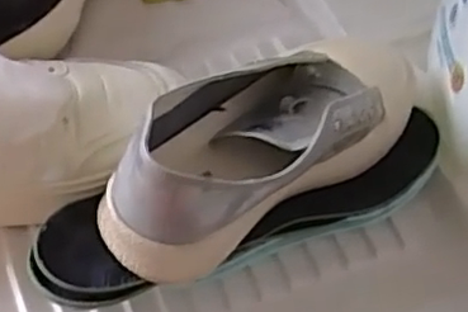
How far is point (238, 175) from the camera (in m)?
0.441
